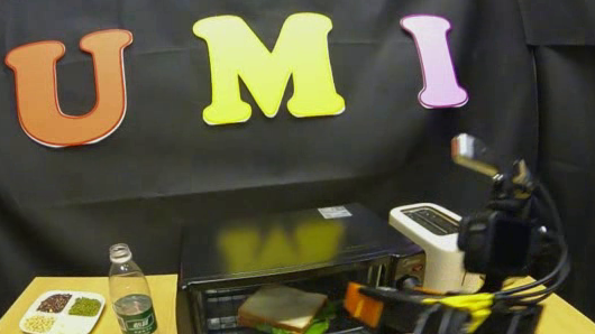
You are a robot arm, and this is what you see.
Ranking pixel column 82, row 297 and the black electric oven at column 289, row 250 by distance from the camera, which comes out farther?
pixel column 82, row 297

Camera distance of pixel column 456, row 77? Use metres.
roughly 0.916 metres

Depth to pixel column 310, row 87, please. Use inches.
roughly 33.9 inches

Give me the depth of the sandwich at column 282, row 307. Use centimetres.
roughly 48.2 centimetres

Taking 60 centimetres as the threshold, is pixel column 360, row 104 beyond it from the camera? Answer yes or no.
yes

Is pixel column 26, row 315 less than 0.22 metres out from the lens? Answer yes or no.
no

